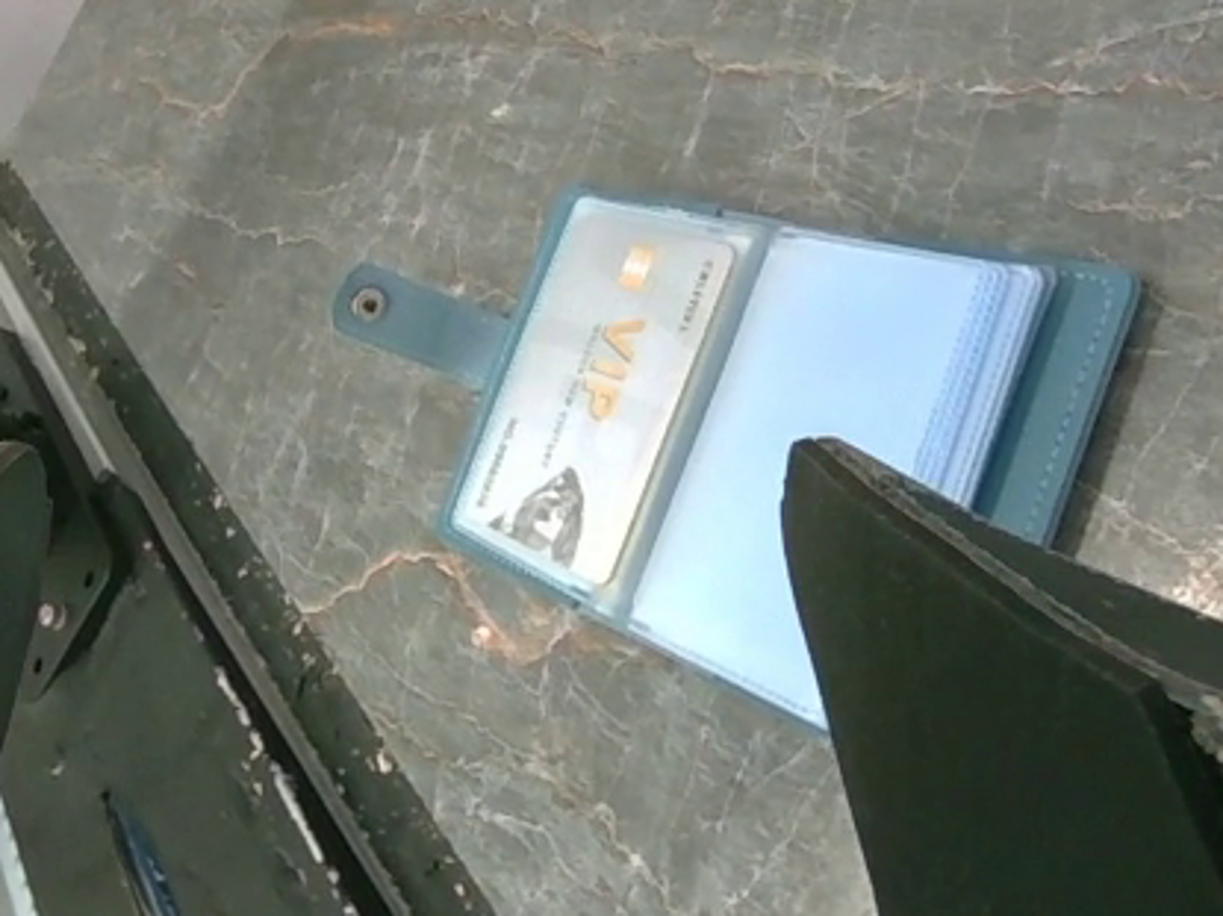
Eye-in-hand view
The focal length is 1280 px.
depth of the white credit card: 12.6 inches
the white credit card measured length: 3.7 inches
